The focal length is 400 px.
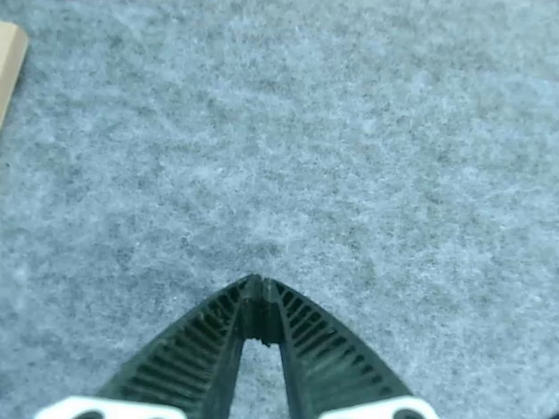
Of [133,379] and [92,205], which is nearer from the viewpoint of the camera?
[133,379]

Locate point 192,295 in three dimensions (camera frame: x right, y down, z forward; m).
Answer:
(-0.030, 0.029, 0.137)

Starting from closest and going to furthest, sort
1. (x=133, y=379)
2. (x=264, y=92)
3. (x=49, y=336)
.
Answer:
(x=133, y=379), (x=49, y=336), (x=264, y=92)

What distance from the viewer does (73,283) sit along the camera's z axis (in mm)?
137

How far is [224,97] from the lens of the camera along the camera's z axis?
0.509ft

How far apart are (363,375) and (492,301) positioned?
80mm

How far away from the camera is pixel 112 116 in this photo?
15.2 cm

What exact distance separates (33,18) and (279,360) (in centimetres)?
16.2

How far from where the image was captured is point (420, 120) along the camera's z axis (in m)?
0.155

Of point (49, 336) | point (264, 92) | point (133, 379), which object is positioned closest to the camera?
point (133, 379)

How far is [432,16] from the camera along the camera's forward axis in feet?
0.546

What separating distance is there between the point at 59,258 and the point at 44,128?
0.050 m

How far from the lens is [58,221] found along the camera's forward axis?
142mm

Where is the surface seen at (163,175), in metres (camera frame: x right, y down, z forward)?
(-0.042, -0.012, 0.147)

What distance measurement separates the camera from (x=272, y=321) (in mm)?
110

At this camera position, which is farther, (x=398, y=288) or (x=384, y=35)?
(x=384, y=35)

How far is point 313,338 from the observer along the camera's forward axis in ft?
0.314

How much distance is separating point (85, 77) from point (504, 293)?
0.174 m

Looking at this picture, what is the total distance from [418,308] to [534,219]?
0.183ft

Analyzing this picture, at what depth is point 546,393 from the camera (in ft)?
0.436

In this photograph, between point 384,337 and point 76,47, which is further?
point 76,47

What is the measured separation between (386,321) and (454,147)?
0.071 meters

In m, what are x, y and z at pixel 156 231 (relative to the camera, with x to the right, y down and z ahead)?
(-0.043, 0.008, 0.142)
